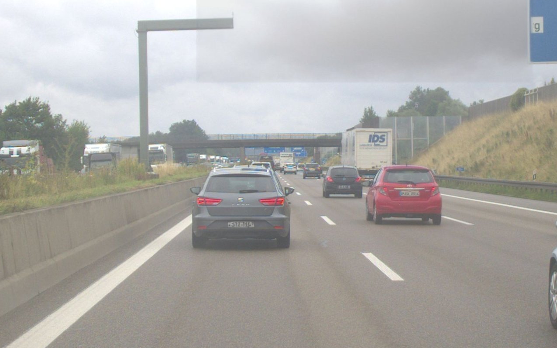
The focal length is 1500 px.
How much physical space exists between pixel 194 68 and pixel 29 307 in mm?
45862

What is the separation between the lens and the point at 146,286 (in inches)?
726

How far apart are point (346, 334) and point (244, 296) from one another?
379 cm

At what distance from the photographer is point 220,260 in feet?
76.7

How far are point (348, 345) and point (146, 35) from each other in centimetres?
4878

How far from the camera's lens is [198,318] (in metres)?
14.5

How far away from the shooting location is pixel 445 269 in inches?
847

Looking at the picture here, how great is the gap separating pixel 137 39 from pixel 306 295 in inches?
1754

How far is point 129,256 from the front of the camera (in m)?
24.0

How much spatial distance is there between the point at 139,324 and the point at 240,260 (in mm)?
9590

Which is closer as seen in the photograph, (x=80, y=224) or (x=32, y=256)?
(x=32, y=256)

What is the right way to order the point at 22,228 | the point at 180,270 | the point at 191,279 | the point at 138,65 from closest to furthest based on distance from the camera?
the point at 22,228 < the point at 191,279 < the point at 180,270 < the point at 138,65

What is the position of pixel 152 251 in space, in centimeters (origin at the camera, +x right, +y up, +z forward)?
(-214, -130, 2535)

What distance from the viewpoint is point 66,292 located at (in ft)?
56.7

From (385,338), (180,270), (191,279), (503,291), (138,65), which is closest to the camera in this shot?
(385,338)

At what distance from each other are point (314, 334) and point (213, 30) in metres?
48.2

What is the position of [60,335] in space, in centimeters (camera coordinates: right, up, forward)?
(-190, -140, 1301)

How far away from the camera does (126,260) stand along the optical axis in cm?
2279

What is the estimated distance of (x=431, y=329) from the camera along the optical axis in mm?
13814

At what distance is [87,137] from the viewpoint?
117ft

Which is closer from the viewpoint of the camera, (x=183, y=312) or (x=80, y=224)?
(x=183, y=312)

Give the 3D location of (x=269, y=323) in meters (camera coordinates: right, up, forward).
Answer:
(-0.08, -1.41, 14.19)
